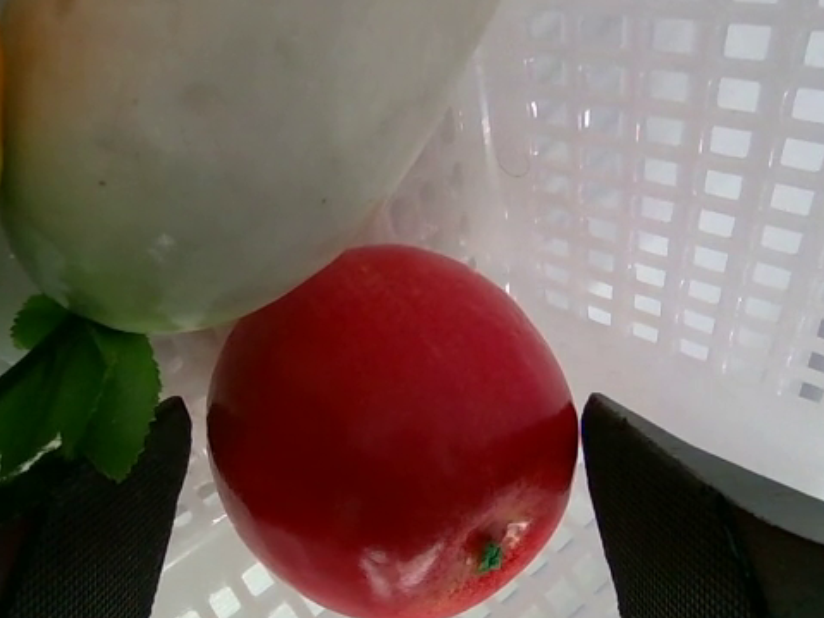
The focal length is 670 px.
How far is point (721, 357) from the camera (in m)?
0.168
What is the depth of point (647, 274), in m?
0.168
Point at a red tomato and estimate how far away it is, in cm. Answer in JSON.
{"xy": [389, 427], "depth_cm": 11.4}
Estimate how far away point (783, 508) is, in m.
0.083
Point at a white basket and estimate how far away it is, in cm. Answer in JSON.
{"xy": [730, 117], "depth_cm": 13.0}
